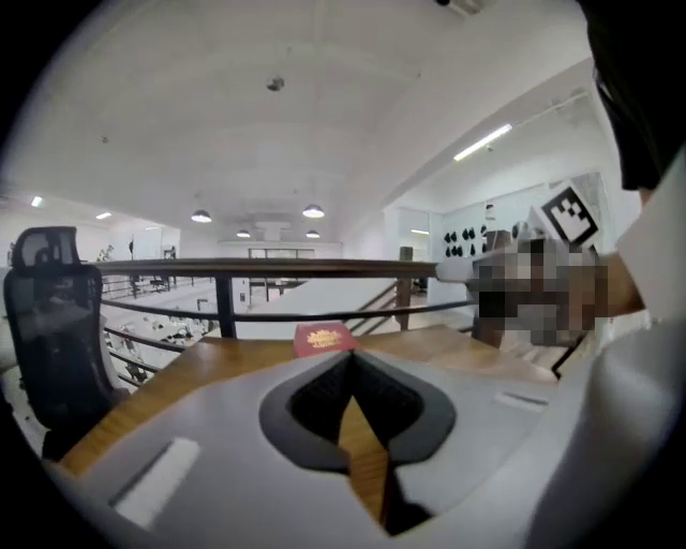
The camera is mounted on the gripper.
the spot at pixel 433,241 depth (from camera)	132.6 in.
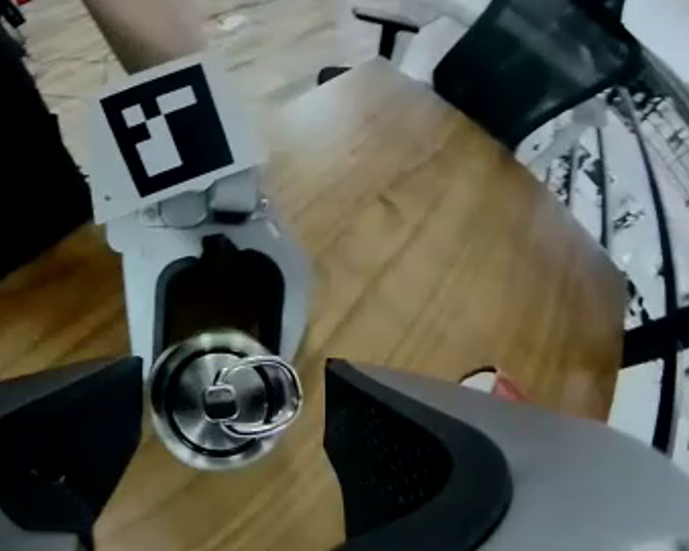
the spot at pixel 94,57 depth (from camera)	41.7 in.
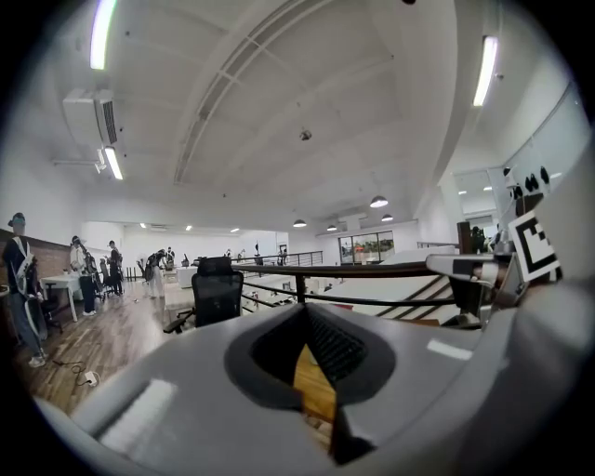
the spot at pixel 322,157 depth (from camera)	124.5 in.
